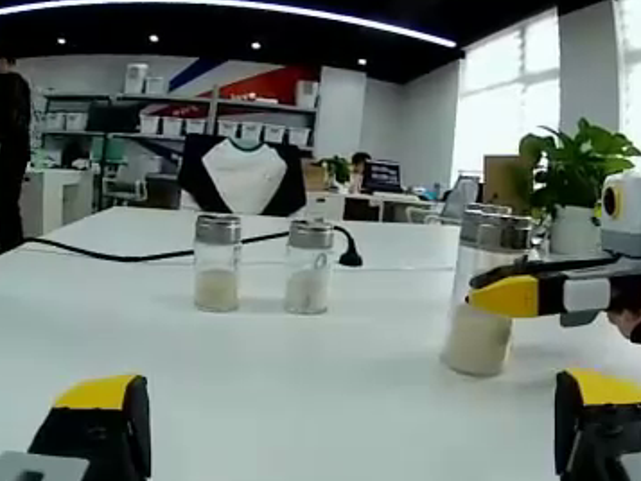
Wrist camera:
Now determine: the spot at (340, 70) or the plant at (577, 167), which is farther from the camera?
The spot at (340, 70).
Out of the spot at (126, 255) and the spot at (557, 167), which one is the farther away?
The spot at (557, 167).
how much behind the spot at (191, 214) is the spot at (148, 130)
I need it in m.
3.708 m.
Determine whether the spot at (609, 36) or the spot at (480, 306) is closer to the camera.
The spot at (480, 306).
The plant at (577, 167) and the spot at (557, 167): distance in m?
0.061 m.
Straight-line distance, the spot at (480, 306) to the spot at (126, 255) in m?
0.477 m.
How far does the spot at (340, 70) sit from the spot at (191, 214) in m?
4.830 m.
